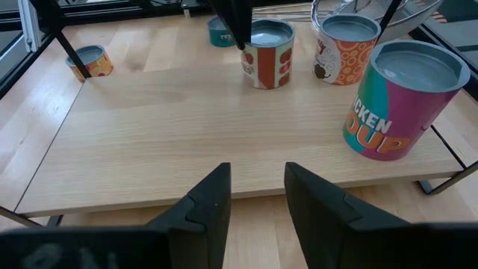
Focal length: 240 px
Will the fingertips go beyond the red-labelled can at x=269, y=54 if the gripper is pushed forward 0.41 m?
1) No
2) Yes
2
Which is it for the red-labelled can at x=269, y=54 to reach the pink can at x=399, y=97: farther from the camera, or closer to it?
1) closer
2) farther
1
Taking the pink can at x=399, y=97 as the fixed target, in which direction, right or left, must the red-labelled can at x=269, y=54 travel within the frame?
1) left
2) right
2
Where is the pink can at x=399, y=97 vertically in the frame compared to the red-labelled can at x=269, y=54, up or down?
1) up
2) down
2
